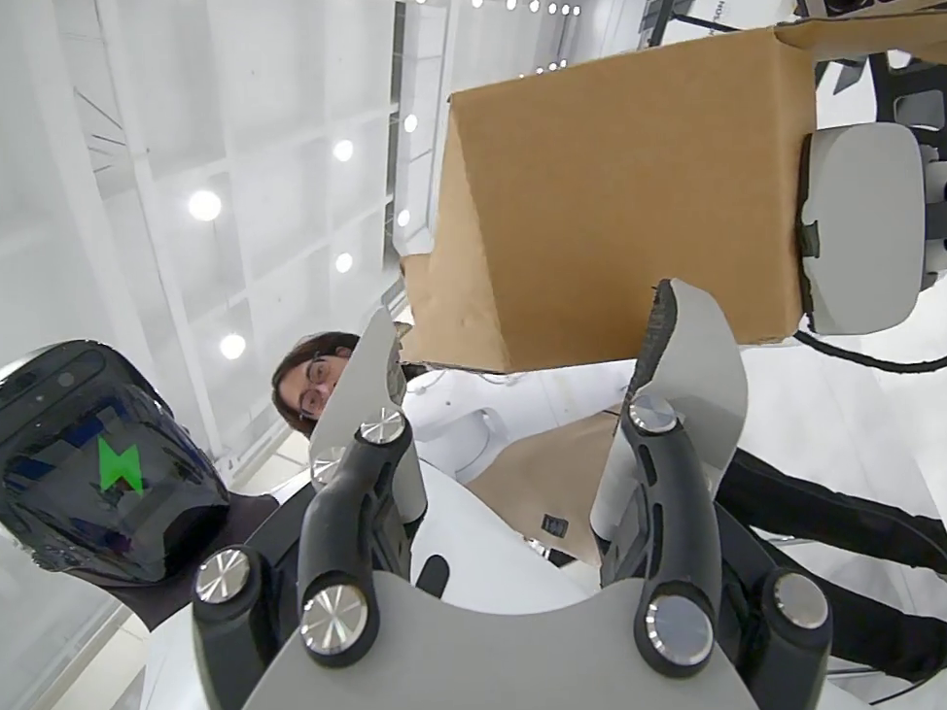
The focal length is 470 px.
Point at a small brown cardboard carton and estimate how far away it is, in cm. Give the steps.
Location: (588, 185)
Opposite edges: (740, 32), (777, 340)
Size in pixels = √((777 - 740)² + (340 - 32)²) = 310 px
True size ≈ 7.8 cm
Depth = focal length · true size / size in pixels = 470 · 7.8 / 310 = 11.8 cm
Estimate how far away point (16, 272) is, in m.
2.413
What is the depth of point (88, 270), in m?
2.752
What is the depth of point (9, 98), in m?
2.145
